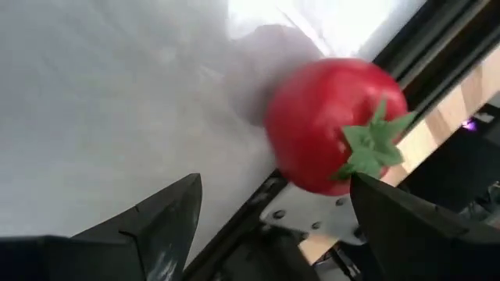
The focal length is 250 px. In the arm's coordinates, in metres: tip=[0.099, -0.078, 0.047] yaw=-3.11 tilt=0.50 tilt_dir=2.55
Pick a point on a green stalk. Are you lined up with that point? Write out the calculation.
Green stalk: at (373, 143)
Where the gripper would land: (230, 118)
Offset right in the image ≈ 0.048 m
Offset up in the image ≈ 0.009 m (as if seen from straight overhead; perspective puts the point's pixel below the landing spot)
Image right, in the arm's axes = (cos(yaw), sin(yaw)) = (cos(-3.11), sin(-3.11)) = (-1.000, -0.032)
Image up, in the arm's axes = (-sin(yaw), cos(yaw)) = (0.032, -1.000)
Move = offset right × image right + offset up × image up = 0.048 × (-1.000, -0.032) + 0.009 × (0.032, -1.000) = (-0.048, -0.011) m
New position = tip + move = (0.099, -0.078) + (-0.048, -0.011) = (0.051, -0.089) m
Length of the move = √((-0.048)² + (-0.011)²) = 0.049 m
Lined up (within 0.02 m)? 0.049 ≥ 0.02, so no
